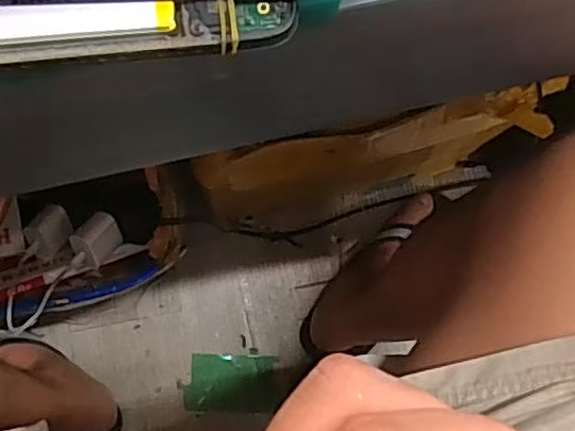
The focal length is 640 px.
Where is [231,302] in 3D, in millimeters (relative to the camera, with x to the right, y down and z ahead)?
(-76, 116, 872)

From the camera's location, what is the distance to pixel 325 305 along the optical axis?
799 mm

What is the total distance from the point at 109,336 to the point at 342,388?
2.471 feet

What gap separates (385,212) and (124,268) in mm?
383

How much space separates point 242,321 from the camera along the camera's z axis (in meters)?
0.872

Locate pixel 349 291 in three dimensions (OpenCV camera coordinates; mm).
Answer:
(67, 83, 738)

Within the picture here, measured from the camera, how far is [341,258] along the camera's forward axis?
2.948 feet

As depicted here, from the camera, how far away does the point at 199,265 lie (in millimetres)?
874

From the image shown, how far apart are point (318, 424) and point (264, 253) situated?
74.8 centimetres

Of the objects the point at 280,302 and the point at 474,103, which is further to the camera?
the point at 280,302

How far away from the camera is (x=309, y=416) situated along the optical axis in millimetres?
146

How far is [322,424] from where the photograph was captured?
0.143m

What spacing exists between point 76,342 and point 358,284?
0.384 m

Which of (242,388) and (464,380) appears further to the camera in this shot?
(242,388)

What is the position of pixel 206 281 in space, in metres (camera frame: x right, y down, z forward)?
(-0.111, 0.089, 0.872)

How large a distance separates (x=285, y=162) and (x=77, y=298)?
9.83 inches

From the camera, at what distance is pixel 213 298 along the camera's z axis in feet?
2.859

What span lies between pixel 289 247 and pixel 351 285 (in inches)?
6.93

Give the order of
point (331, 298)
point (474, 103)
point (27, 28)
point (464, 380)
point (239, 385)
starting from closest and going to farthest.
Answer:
point (27, 28), point (464, 380), point (474, 103), point (331, 298), point (239, 385)

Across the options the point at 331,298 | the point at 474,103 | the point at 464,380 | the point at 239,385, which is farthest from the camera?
the point at 239,385

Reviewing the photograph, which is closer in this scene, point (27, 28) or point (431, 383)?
point (27, 28)

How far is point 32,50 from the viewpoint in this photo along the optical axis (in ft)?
0.447

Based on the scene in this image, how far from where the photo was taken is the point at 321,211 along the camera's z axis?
89.6 centimetres
